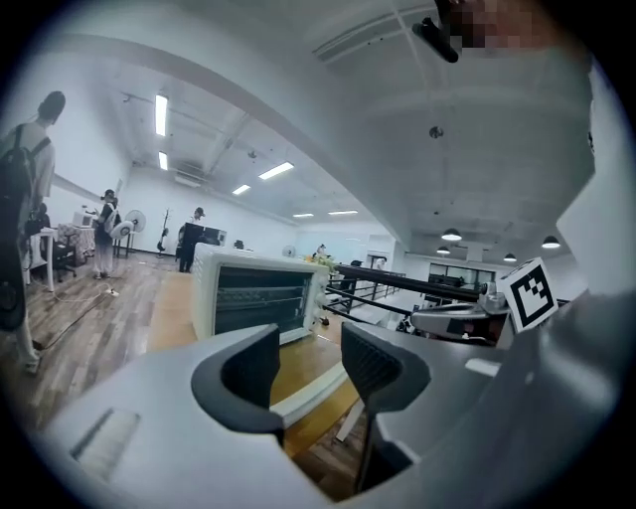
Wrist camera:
Locate an oven and estimate the distance from the camera (m). (253, 296), 0.4m
The surface at (377, 199) or the surface at (210, 187), farther from camera? surface at (210, 187)
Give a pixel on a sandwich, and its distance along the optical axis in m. Not in this picture
